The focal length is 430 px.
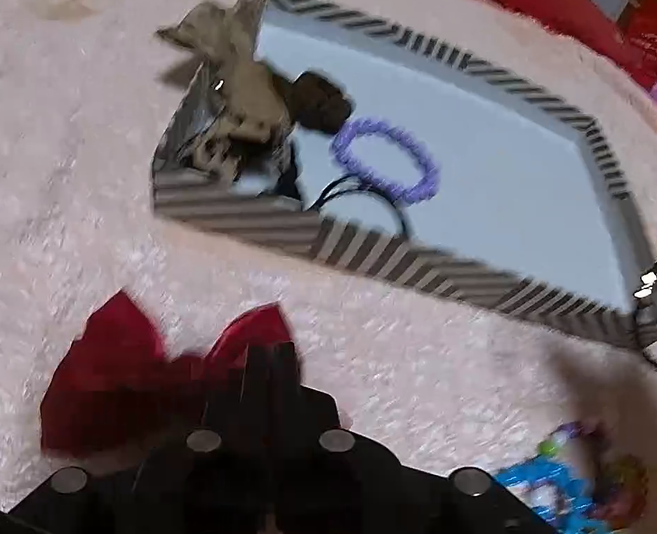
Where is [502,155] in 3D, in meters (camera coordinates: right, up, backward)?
(0.139, 0.085, -0.312)

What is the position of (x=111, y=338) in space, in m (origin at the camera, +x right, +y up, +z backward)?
(-0.085, -0.029, -0.154)

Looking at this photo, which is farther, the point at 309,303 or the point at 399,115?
the point at 399,115

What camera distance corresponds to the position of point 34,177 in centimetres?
18.7

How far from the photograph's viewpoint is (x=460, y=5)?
1.684 feet

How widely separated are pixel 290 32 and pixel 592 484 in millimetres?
389

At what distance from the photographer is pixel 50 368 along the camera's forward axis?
0.476ft

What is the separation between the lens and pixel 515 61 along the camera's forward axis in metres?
0.454

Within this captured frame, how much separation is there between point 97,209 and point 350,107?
6.64 inches

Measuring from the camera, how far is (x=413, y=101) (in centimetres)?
31.3

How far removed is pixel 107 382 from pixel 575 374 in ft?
0.810

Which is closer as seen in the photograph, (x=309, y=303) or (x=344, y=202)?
(x=309, y=303)

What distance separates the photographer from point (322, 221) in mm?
181

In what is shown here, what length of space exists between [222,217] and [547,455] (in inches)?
7.93

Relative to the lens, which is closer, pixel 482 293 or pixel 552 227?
pixel 482 293

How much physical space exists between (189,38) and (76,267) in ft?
0.468

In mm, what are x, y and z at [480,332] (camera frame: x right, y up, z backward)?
(82, -35, -219)

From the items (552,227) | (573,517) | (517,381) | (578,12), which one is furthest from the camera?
(578,12)

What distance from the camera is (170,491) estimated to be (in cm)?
6.5

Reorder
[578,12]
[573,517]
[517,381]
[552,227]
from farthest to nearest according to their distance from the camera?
[578,12] → [552,227] → [517,381] → [573,517]

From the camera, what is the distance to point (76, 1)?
0.947 feet

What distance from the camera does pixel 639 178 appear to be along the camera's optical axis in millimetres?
408

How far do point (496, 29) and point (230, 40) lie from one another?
0.452 metres
